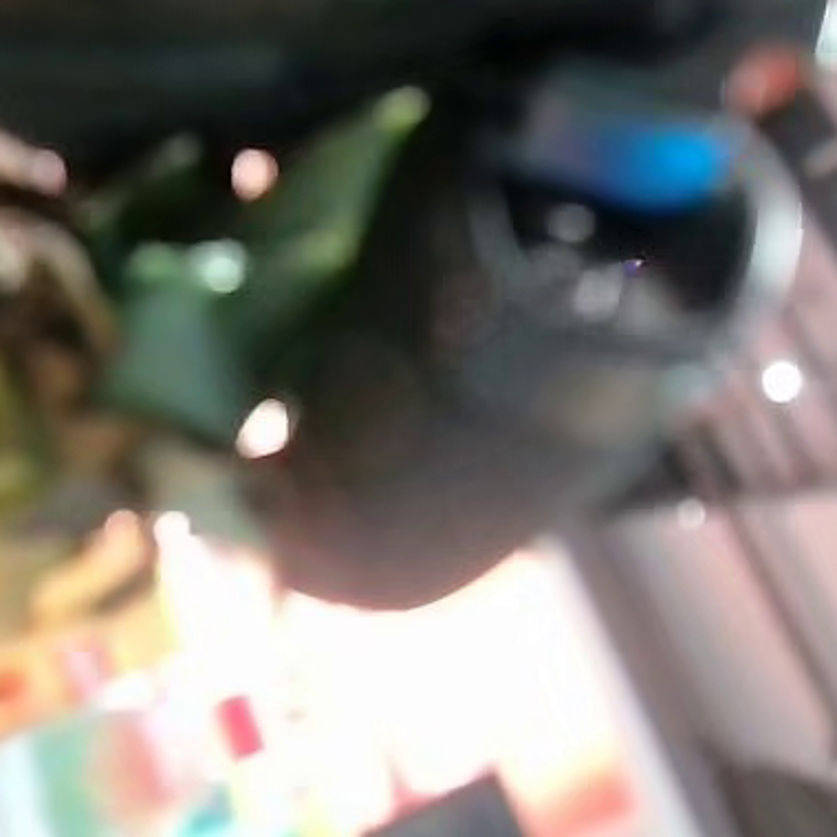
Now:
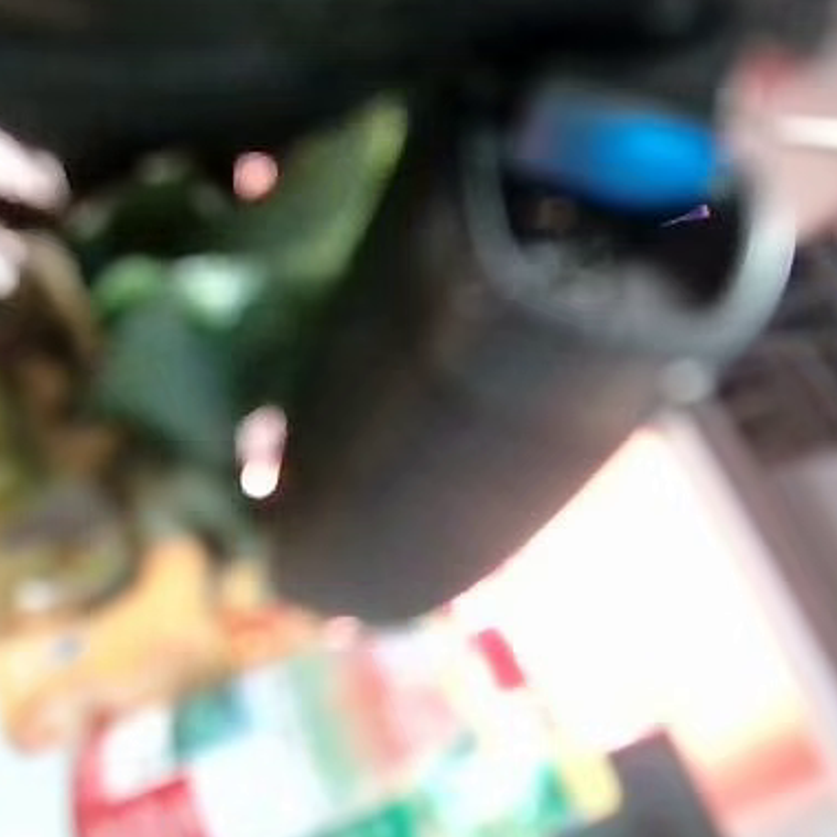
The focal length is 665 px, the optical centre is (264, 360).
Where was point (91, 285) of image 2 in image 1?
moved
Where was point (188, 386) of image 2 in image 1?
moved
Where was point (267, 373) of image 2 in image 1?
on the gripper
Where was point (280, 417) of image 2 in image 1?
on the gripper
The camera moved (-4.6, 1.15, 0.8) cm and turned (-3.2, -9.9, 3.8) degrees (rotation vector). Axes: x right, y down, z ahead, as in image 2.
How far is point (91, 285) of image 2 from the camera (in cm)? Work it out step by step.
Match in image 1: it moved, so can't triangulate
Depth ≈ 10.8 cm
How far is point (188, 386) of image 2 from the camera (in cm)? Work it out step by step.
Match in image 1: it moved, so can't triangulate
Depth ≈ 10.6 cm
